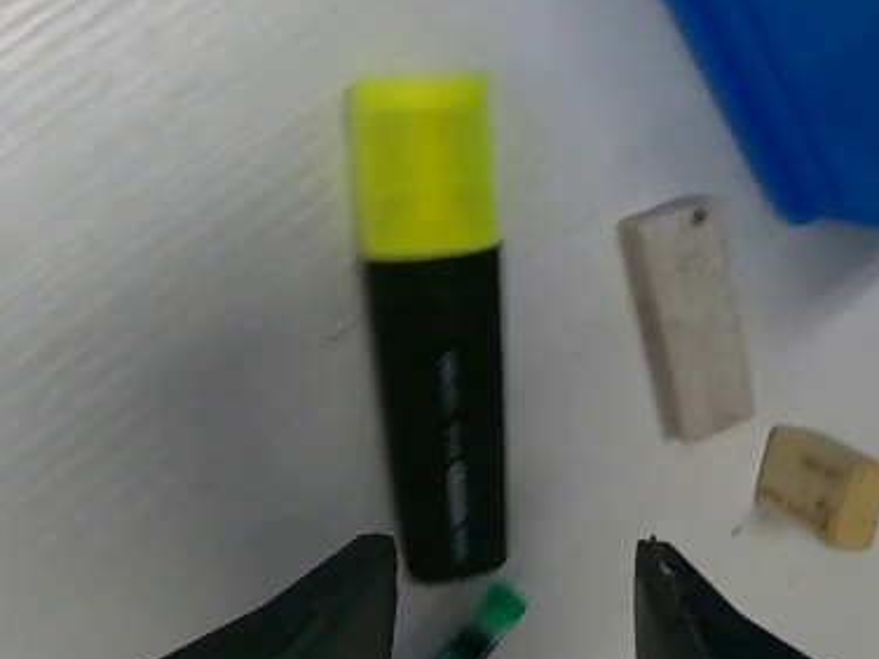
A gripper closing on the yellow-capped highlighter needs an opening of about 2.5 cm.
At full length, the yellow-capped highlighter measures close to 10.2 cm.
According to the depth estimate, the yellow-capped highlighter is 16.5 cm from the camera.
